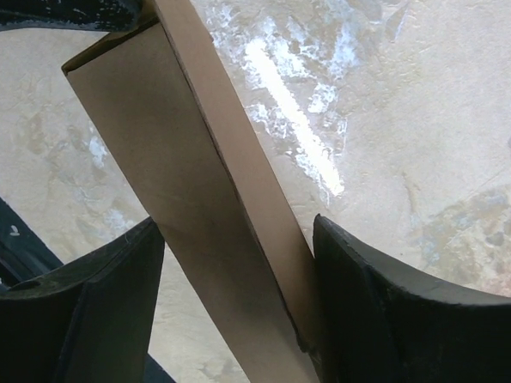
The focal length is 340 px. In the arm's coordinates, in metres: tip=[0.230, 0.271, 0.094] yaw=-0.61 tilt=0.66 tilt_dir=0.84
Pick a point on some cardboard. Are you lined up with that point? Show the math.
Cardboard: at (153, 86)
Spot straight below the gripper: (239, 222)
Error right in the image: about -0.030 m
Error up in the image: about 0.056 m
Image right, in the arm's axes = (cos(yaw), sin(yaw)) = (cos(-0.61), sin(-0.61)) = (0.820, -0.573)
Image up, in the arm's axes = (-sin(yaw), cos(yaw)) = (0.573, 0.820)
Move = error right * image right + error up * image up = -0.030 * (0.820, -0.573) + 0.056 * (0.573, 0.820) = (0.007, 0.063) m
New position = tip + move = (0.230, 0.271) + (0.007, 0.063) = (0.237, 0.334) m
Length of the move = sqrt(0.007^2 + 0.063^2) = 0.063 m
Lined up (within 0.02 m)? 0.063 >= 0.02, so no
